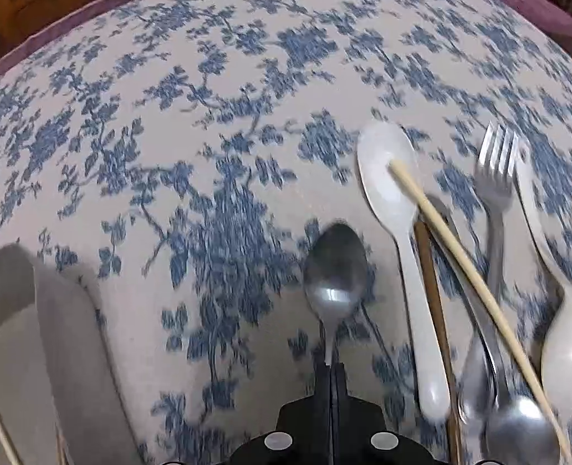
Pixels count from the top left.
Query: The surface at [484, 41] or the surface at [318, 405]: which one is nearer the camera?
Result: the surface at [318, 405]
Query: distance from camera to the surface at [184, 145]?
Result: about 208 millimetres
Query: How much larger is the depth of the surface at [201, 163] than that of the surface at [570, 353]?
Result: about 84 millimetres
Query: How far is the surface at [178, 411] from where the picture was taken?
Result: about 134 millimetres
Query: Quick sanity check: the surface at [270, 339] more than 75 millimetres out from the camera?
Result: yes
